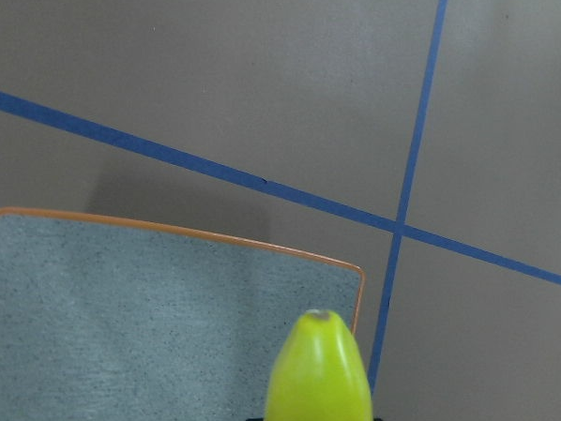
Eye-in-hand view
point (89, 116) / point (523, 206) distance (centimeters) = 43.1
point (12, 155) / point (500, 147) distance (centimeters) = 42.9
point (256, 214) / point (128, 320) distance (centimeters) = 12.5
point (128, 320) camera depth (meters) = 0.224
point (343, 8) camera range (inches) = 13.9
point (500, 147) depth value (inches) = 17.6
